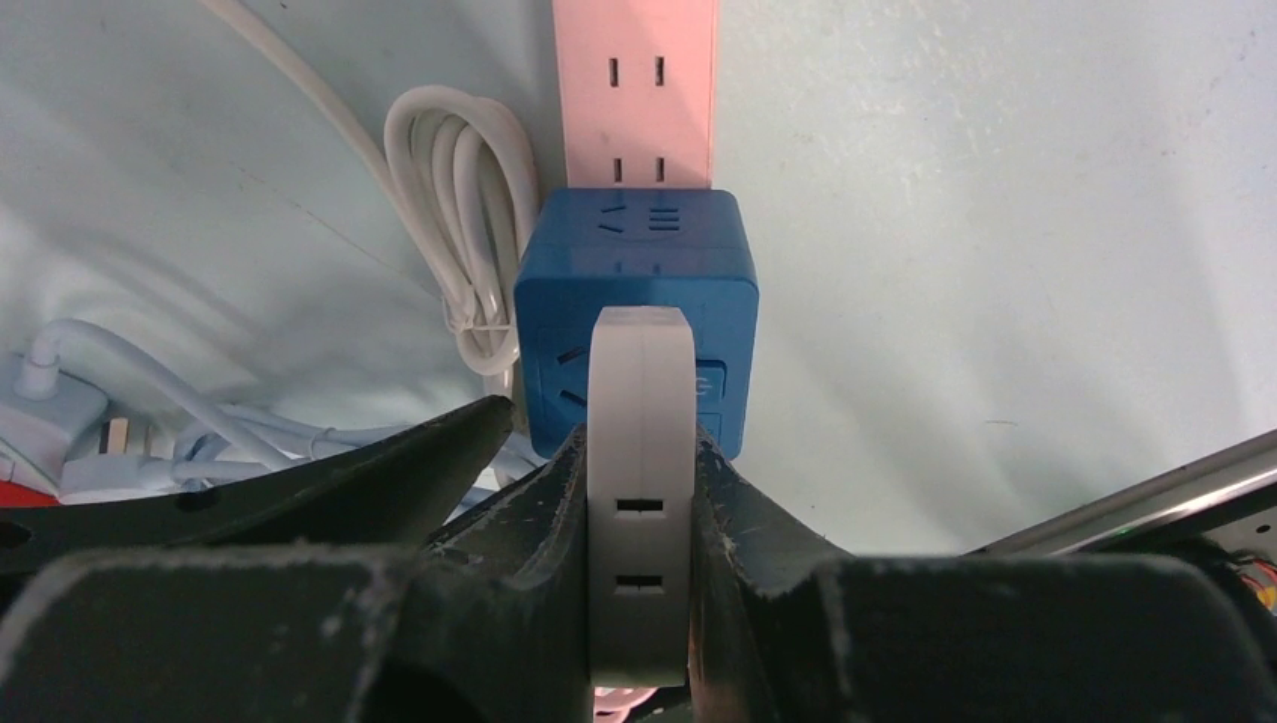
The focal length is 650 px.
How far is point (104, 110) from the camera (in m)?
0.21
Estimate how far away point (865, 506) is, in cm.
32.1
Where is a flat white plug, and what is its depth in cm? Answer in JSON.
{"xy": [121, 476], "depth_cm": 26.4}
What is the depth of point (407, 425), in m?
0.28
